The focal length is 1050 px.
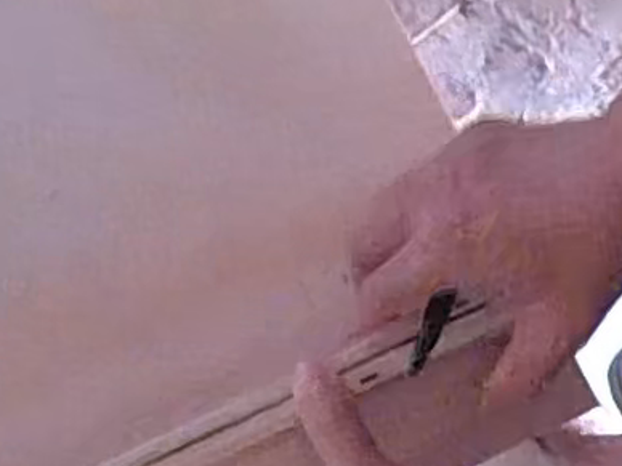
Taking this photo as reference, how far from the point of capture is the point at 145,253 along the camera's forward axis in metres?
0.568

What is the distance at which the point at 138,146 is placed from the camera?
57.8cm

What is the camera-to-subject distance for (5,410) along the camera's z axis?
54.3 cm

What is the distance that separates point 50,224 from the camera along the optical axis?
56.6cm

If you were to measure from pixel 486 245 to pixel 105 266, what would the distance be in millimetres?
220

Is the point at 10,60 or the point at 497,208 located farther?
the point at 10,60

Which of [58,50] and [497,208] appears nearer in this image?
[497,208]

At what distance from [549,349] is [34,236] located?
27.9 cm

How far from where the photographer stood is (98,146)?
22.61 inches

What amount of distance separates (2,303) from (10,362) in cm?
3.2

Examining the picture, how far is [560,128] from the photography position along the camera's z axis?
444mm

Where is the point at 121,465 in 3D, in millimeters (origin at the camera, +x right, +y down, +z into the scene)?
(-84, 103, 468)

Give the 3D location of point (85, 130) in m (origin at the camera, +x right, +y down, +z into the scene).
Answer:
(-0.122, -0.056, 0.575)

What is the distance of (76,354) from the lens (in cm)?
55.5

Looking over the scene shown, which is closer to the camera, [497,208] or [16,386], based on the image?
[497,208]

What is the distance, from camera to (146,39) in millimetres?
585

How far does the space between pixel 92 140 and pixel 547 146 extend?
0.836ft

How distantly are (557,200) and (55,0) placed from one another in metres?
0.304

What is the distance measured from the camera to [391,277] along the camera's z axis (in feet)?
1.547

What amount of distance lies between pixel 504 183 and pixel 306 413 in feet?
0.426

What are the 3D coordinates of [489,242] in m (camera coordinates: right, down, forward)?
(0.076, 0.004, 0.448)
